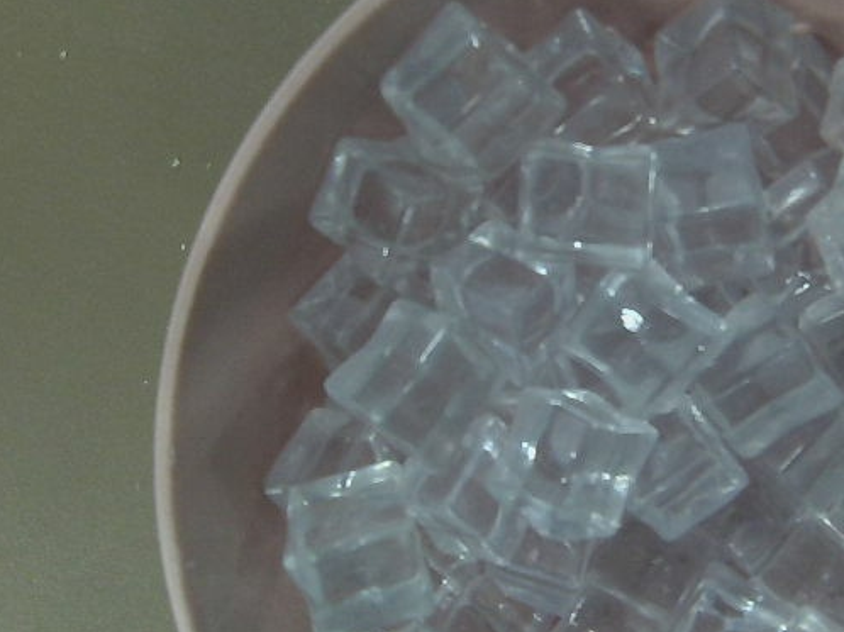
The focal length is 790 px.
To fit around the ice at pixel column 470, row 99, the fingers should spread 0.027 meters.
